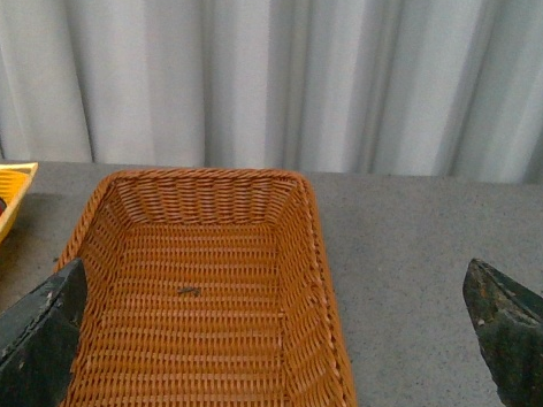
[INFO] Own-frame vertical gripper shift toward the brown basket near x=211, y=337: down
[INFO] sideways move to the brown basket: 2.4 centimeters left
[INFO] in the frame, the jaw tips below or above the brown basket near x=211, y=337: above
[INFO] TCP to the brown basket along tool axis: 20.1 centimeters
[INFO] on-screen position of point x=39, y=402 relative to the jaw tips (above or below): below
